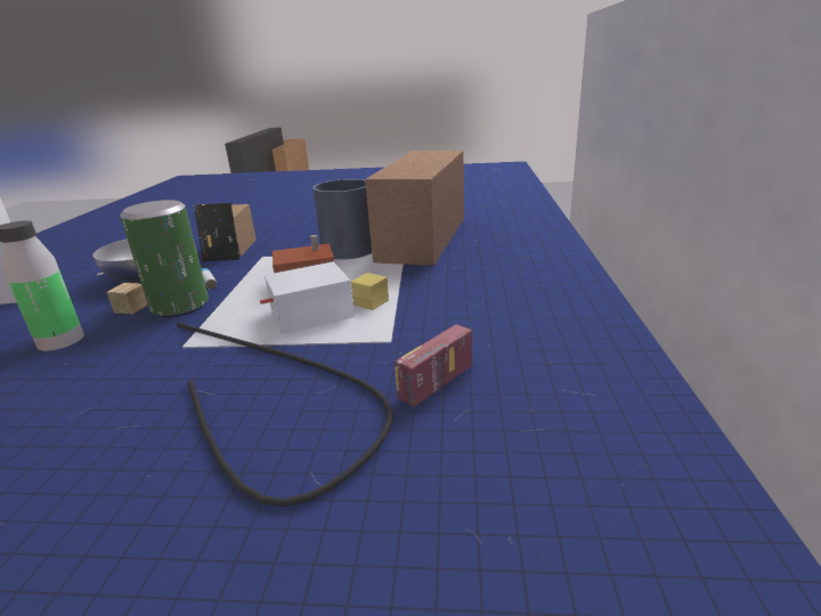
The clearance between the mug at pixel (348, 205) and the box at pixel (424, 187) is 0.009 meters.
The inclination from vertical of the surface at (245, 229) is 0 degrees.
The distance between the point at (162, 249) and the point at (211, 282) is 0.108 meters.
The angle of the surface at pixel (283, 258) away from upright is 89 degrees.
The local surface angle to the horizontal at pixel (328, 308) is 90 degrees.
